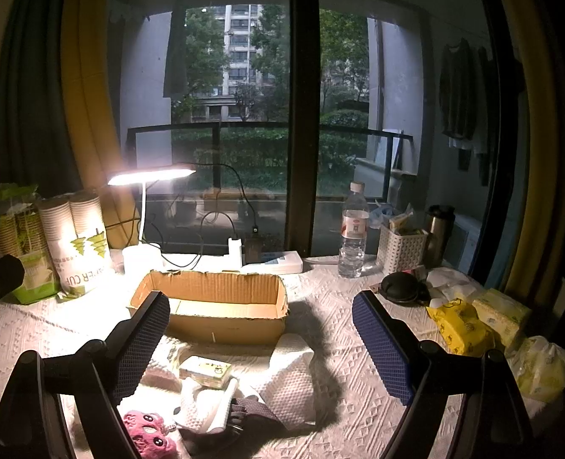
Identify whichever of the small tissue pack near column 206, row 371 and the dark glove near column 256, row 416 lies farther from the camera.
The small tissue pack is more distant.
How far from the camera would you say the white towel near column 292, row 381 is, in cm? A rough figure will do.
It's about 29 centimeters away.
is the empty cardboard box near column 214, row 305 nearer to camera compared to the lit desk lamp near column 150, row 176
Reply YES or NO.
NO
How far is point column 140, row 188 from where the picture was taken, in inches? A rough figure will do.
I'd say 24 inches.
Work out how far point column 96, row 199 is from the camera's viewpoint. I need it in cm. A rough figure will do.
Maybe 44 centimeters.
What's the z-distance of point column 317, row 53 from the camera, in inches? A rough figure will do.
22 inches.
